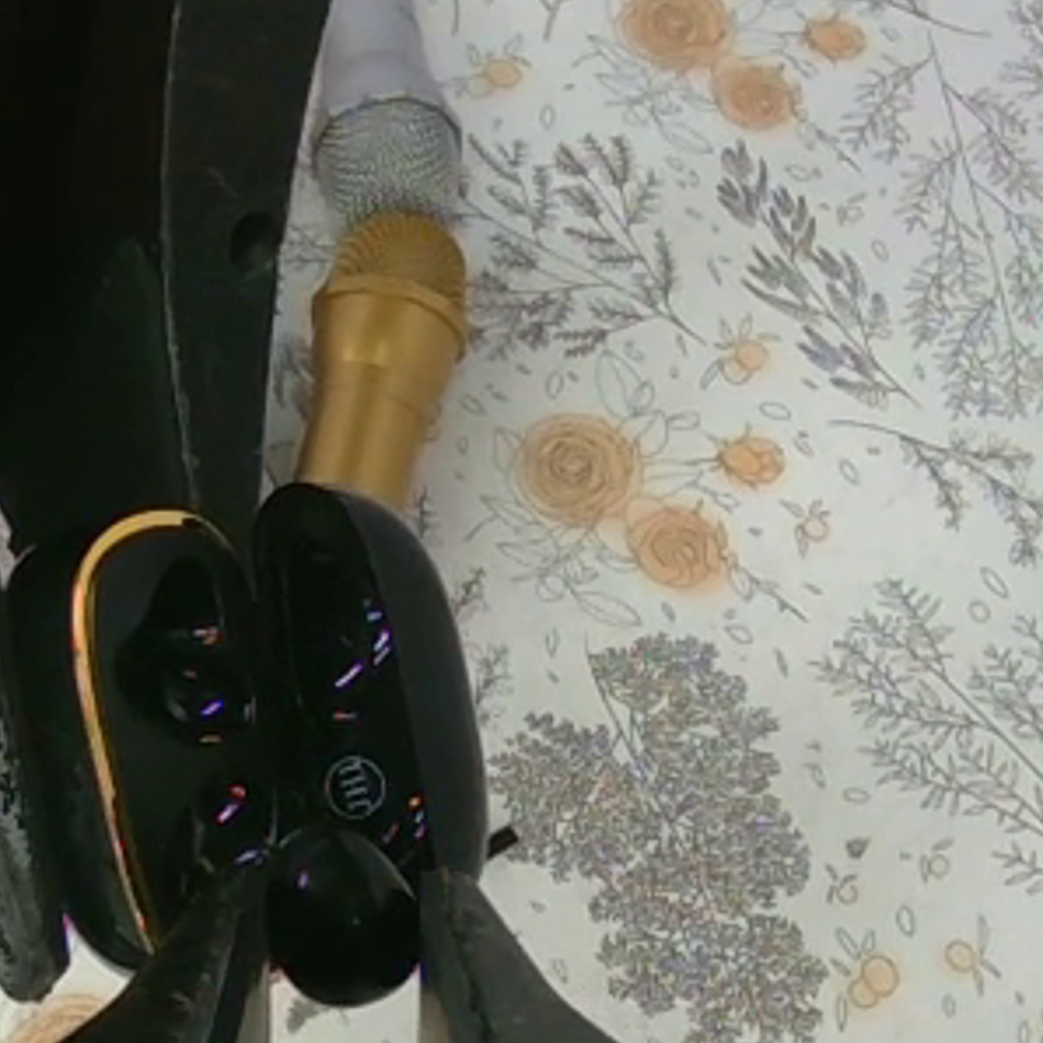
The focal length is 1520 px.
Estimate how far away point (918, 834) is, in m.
0.44
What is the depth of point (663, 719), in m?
0.45
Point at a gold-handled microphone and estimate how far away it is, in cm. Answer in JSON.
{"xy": [393, 302], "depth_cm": 45.5}
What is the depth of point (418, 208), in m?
0.47
